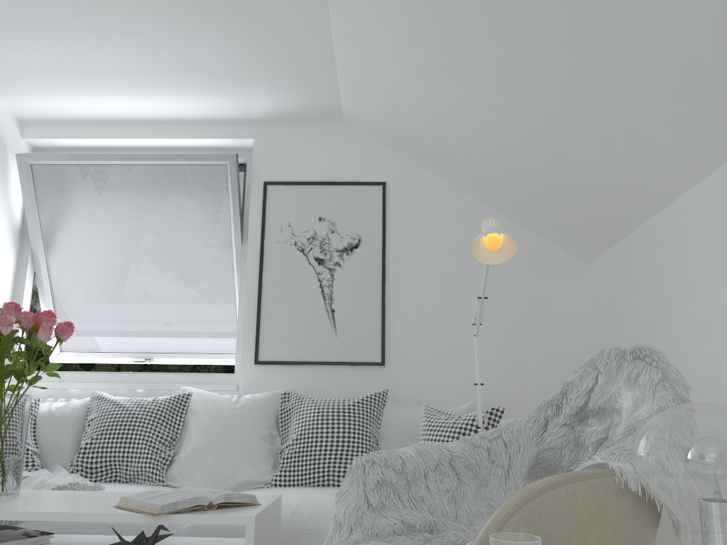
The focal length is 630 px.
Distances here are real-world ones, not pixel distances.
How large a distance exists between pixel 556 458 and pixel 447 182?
2237 mm

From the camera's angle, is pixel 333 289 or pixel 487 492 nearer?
pixel 487 492

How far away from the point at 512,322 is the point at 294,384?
49.4 inches

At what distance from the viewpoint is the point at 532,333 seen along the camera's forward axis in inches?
137

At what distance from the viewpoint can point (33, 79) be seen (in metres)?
3.34

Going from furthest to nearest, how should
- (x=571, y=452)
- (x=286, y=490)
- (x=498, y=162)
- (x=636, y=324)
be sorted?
1. (x=498, y=162)
2. (x=636, y=324)
3. (x=286, y=490)
4. (x=571, y=452)

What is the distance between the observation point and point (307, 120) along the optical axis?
3.77 metres

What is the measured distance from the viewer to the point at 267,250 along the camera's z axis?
363 centimetres

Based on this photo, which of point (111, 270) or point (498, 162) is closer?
point (498, 162)

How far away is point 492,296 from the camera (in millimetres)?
3537

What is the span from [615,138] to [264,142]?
2114 millimetres

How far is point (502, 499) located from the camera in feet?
5.58

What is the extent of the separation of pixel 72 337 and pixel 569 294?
308cm

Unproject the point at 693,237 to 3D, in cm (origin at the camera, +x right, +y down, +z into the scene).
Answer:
(123, -13, 236)

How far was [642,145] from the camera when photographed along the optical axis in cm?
231

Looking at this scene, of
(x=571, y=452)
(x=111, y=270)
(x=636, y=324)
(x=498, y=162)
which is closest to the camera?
(x=571, y=452)

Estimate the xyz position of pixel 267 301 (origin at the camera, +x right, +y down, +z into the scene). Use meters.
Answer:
(-0.54, 0.17, 3.56)

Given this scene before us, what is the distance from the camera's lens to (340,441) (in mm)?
2807

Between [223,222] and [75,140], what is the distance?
1.05 metres

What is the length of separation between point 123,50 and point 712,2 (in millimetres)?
2550

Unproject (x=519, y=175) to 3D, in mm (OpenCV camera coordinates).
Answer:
(764, -475, 3087)

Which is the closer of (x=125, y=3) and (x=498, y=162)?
(x=125, y=3)

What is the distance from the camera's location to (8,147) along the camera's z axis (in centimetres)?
371
